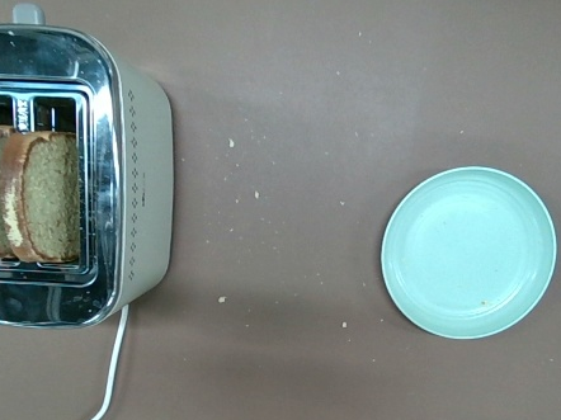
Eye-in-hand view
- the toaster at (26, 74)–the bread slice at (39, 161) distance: 7.3 centimetres
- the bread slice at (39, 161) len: 10.1 centimetres
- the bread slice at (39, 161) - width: 6.2 centimetres
